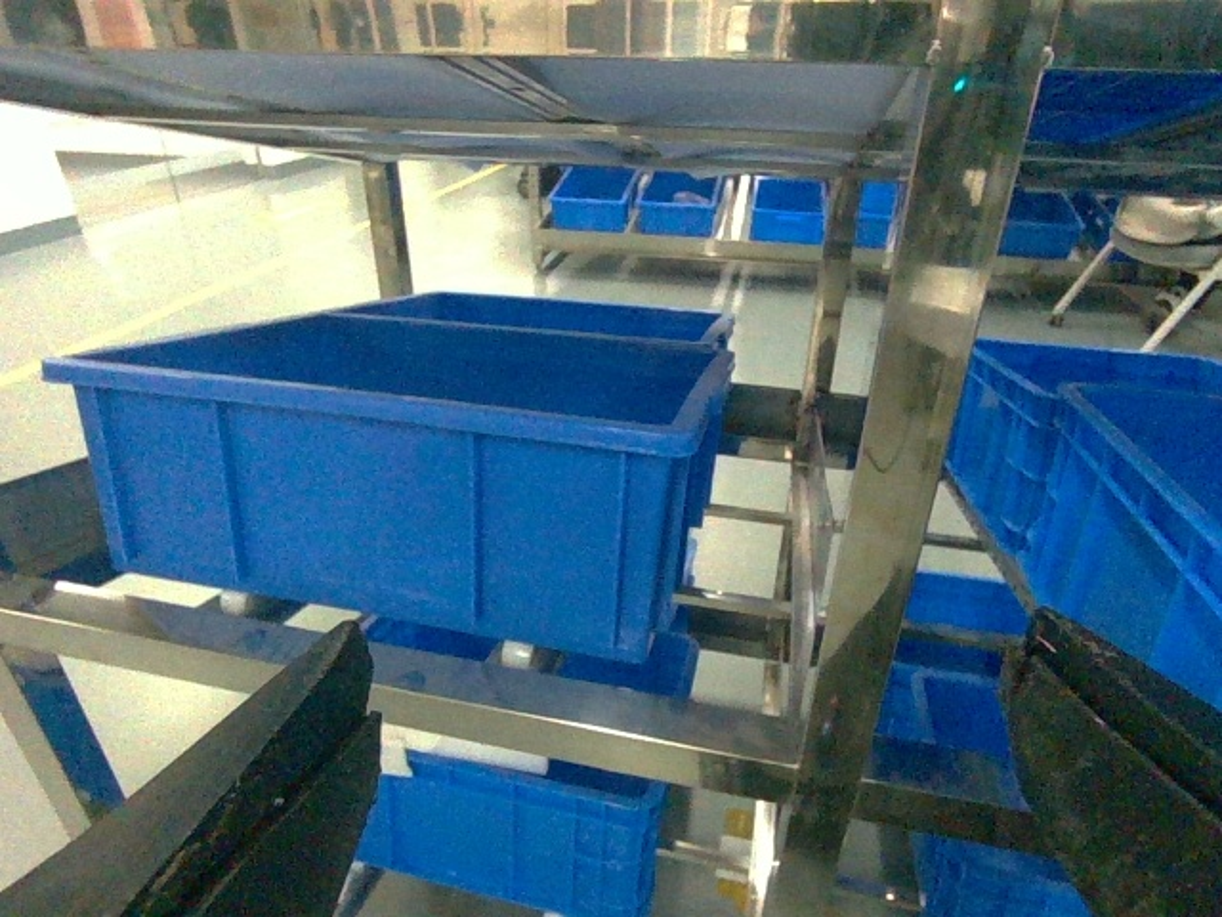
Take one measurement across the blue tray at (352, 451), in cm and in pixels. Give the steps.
Physical size ≈ 44.5 cm
Edge pixels: (78, 406), (684, 507)
Size in pixels = √((684 − 78)² + (507 − 406)²) = 614 px
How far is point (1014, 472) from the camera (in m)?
0.740
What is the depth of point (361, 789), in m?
0.100
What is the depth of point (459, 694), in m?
0.510
